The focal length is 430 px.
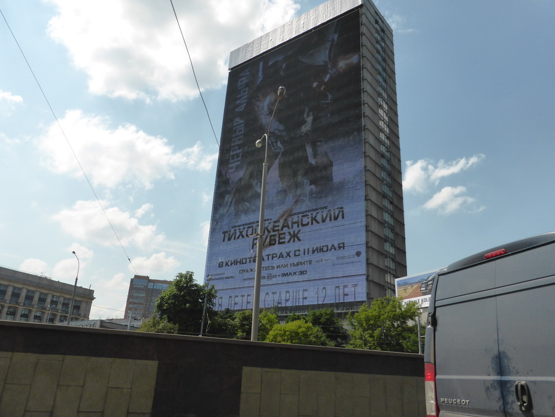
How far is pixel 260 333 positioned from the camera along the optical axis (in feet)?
176

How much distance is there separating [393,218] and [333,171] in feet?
47.4

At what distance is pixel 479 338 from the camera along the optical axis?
510 cm

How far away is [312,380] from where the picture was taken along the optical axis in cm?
930

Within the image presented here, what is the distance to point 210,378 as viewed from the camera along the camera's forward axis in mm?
8670

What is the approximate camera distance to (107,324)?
254 feet

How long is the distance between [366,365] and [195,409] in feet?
12.8

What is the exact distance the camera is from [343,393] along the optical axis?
30.9 feet

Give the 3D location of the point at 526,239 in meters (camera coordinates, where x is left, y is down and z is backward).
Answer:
(-2.87, 0.36, -4.87)

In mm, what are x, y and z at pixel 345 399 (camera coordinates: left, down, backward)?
(-1488, 4177, -9407)

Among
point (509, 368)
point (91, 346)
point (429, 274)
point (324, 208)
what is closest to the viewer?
point (509, 368)

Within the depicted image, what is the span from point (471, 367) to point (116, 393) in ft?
20.8

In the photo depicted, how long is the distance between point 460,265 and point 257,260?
924 centimetres

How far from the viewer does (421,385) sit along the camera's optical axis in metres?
10.2

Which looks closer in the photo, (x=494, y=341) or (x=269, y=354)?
(x=494, y=341)

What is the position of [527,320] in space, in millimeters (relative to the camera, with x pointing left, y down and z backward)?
(-2669, 1189, -4517)

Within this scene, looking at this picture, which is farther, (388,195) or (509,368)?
(388,195)

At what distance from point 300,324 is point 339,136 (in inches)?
1523

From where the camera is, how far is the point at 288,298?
2935 inches

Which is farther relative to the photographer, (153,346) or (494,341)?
(153,346)

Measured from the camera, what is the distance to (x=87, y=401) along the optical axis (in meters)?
7.97

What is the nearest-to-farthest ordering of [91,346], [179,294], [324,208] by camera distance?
[91,346], [179,294], [324,208]

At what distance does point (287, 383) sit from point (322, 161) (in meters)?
70.4
